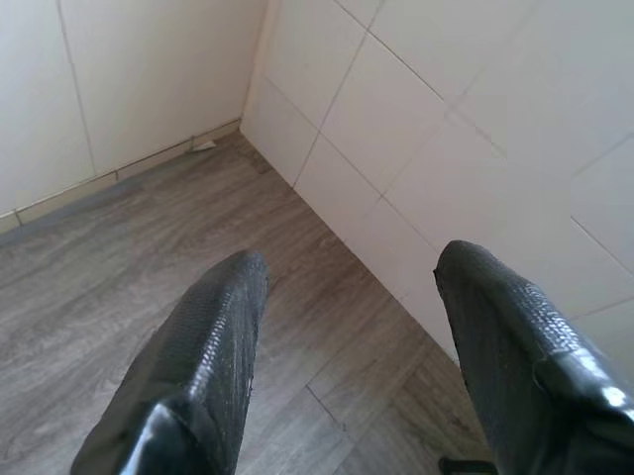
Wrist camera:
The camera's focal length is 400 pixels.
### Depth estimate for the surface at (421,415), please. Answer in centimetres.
86.1

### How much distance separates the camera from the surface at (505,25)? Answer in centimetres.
53.8

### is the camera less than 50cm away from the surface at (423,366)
no

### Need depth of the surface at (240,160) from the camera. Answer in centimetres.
103.6

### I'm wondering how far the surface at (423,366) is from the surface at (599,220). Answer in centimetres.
50.5

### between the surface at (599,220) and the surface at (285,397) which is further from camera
surface at (285,397)

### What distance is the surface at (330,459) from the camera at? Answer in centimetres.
75.3

